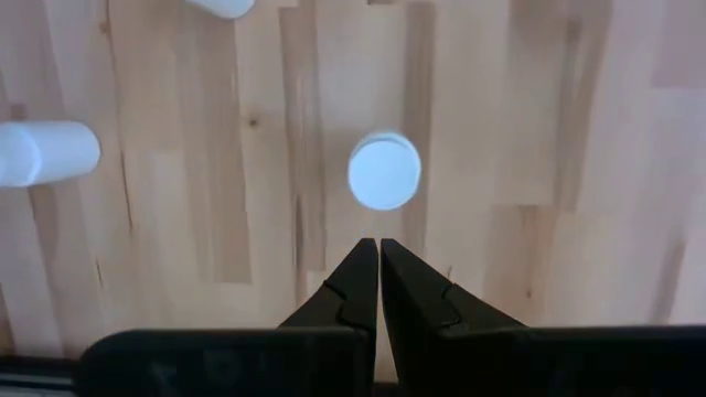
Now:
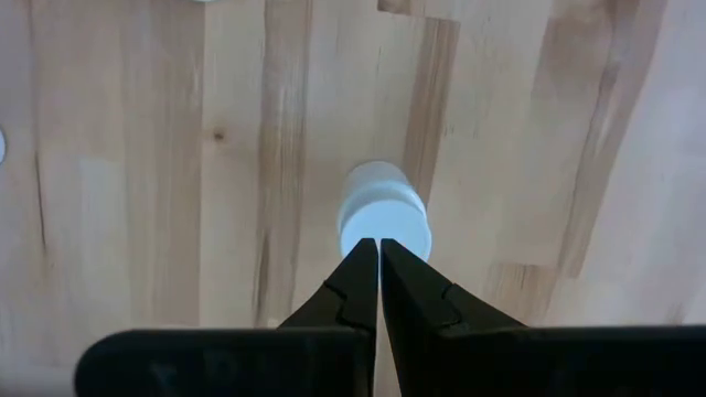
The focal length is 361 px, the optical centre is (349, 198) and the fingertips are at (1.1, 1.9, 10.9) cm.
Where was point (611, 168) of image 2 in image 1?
[590, 109]
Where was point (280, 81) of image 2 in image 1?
[297, 74]
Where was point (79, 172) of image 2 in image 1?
[153, 163]
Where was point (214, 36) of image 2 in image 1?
[243, 44]
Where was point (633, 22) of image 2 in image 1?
out of view
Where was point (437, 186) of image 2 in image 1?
[435, 146]
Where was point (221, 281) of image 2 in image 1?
[265, 244]
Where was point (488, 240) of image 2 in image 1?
[486, 187]
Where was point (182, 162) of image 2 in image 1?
[227, 147]
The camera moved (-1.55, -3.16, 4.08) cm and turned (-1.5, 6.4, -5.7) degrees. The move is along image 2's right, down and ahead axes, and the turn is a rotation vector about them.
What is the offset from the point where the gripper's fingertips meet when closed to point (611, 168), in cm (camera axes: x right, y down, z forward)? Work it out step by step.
In image 1: (590, 109)
Lens distortion: small
Without the rotation = (590, 109) rotated by (1.5, -6.4, 5.7) degrees = (544, 126)
Parallax in x = 544 - 611 = -67 px
Pixels from centre = 544 - 349 = 195 px
Depth = (focal length * move right - pixels from centre * move ahead) / parallax = (361 * (-1.55) - 195 * 4.08) / (-67) = (-559.55 - 795.6) / (-67) = -1355.15 / (-67) = 20.2 cm
Right of the camera: about 14.9 cm
Down from the camera: about -1.7 cm
Offset = (right, down, depth) - fingertips = (14.9, -1.7, 20.2) - (1.1, 1.9, 10.9) = (13.8, -3.6, 9.3) cm
Is that point where the fingertips would close? no
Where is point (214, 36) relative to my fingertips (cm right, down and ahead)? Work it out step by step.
In image 1: (243, 44)
Lens distortion: small
Without the rotation = (243, 44) rotated by (1.5, -6.4, 5.7) degrees = (213, 14)
Parallax in y = 14 - 36 = -22 px
Pixels from centre = 14 - 198 = -184 px
Depth = (focal length * move down - pixels from centre * move ahead) / parallax = (361 * (-3.16) - (-184) * 4.08) / (-22) = (-1140.76 - (-750.72)) / (-22) = -390.04 / (-22) = 17.7 cm
Right of the camera = (x - centre x) * depth / focal length = (214 - 349) * 17.7 / 361 = -6.6 cm
Down from the camera = (y - centre y) * depth / focal length = (36 - 198) * 17.7 / 361 = -7.9 cm
Offset = (right, down, depth) - fingertips = (-6.6, -7.9, 17.7) - (1.1, 1.9, 10.9) = (-7.7, -9.8, 6.8) cm
Is that point where the fingertips would close? no
